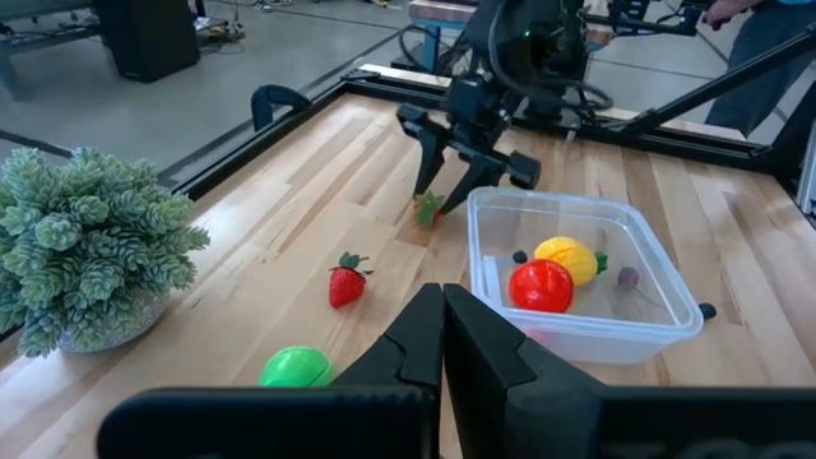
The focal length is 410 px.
[request] How far does the yellow fruit located at <559, 249> sit from the gripper fingertips (centimeters)? Answer in JSON.
[reply] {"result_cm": 30.9}
[request] Distance from the jaw tips to the red tomato located at <542, 287> along the approach axis (centimeters)? Answer in JSON.
[reply] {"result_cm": 21.7}
[request] Would you say the red tomato located at <542, 287> is left or right of the gripper? Answer in JSON.
[reply] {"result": "right"}
[request] In this wrist-cam shot, is the strawberry located at <347, 284> on the left or the right side of the fingers? Answer in JSON.
[reply] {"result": "left"}
[request] if the hand moves 30 centimetres straight ahead, does it still fall short of the strawberry located at <347, 284>
Answer in JSON.
[reply] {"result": false}
